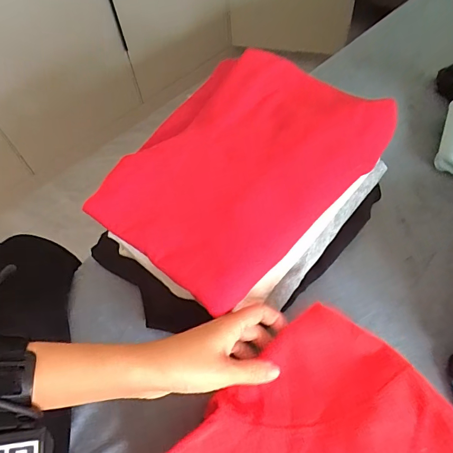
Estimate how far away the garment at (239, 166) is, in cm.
41.9
